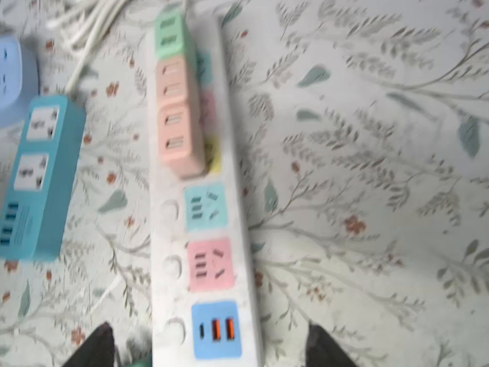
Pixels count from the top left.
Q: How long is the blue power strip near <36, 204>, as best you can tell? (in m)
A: I'd guess 0.155 m.
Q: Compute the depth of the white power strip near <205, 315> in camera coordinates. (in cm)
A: Its depth is about 21.0 cm.
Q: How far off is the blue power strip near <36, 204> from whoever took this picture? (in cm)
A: The blue power strip near <36, 204> sits about 27.2 cm away.
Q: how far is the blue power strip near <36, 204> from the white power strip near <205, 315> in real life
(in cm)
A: Roughly 18.4 cm.
